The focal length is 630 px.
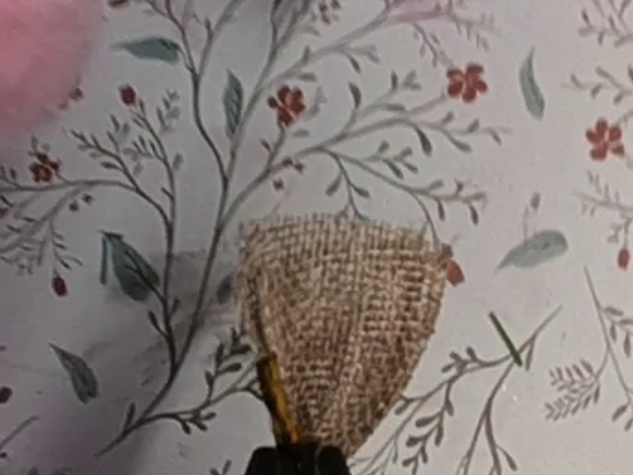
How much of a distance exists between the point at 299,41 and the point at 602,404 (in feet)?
0.62

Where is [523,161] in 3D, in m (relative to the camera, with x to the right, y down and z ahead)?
(0.082, -0.029, 0.237)

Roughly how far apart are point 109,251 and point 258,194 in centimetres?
6.2

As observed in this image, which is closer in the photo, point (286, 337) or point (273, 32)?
point (286, 337)

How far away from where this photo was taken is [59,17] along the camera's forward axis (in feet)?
0.32

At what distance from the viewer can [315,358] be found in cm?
9.9

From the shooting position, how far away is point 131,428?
0.22 metres

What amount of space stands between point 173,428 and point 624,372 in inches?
6.60

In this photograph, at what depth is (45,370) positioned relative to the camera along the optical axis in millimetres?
222

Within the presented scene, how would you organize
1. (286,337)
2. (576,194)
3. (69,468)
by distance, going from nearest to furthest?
(286,337) < (69,468) < (576,194)

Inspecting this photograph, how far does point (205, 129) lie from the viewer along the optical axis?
0.24 metres

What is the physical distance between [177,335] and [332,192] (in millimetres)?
78

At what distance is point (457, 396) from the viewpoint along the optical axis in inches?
8.55

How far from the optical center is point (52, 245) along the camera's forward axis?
233mm

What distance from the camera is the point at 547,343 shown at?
22.1 cm

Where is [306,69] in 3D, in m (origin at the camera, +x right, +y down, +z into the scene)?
(-0.004, -0.068, 0.248)

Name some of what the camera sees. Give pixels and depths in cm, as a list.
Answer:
- burlap ornament (341, 319): 9.9 cm

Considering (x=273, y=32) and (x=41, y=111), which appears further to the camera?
(x=273, y=32)
